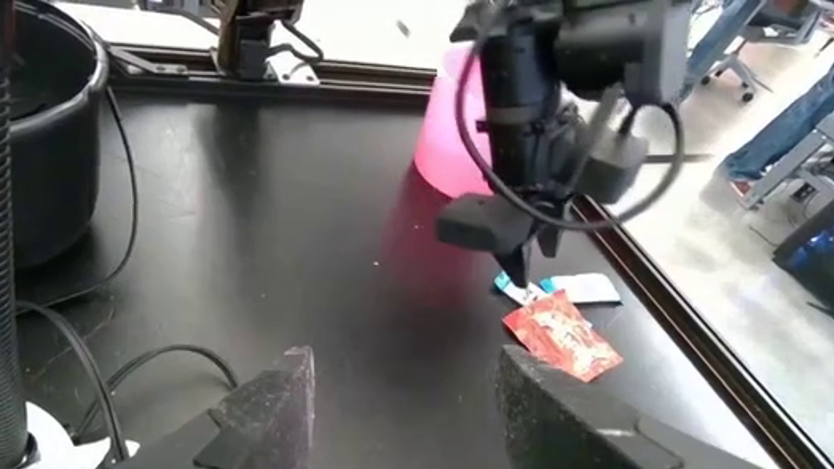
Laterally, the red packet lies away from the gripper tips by 15.6 centimetres to the right.
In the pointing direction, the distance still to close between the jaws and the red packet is 32.6 centimetres.
